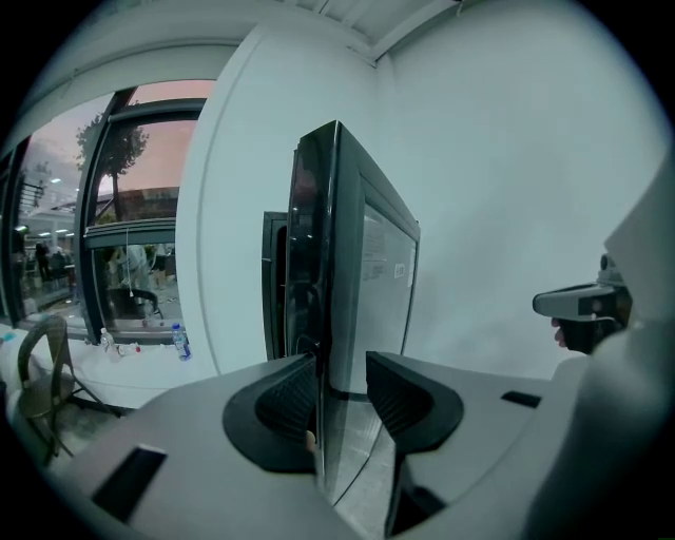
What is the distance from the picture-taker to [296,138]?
0.61 meters

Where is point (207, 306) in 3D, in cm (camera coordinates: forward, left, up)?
(55.2, 55.8, -14.7)

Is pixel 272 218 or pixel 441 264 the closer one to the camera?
pixel 272 218

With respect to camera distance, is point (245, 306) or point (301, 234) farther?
point (245, 306)

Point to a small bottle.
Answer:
[181,344]

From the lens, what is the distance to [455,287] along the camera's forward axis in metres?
0.62

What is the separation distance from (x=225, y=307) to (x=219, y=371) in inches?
13.63

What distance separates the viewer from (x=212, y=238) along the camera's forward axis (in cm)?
53.5

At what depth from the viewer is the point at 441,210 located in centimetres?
64.2

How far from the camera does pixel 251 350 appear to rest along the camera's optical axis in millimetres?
655

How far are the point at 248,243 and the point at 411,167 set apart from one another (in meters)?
0.90

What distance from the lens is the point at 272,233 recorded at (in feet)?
1.07

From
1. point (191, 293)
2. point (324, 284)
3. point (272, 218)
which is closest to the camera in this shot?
point (324, 284)

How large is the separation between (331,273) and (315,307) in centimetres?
2.5

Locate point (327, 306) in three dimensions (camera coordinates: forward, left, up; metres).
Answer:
(0.101, 0.008, -0.023)

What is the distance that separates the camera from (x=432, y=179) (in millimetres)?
653

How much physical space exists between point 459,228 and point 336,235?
73.6cm

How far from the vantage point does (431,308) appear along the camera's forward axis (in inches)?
27.68
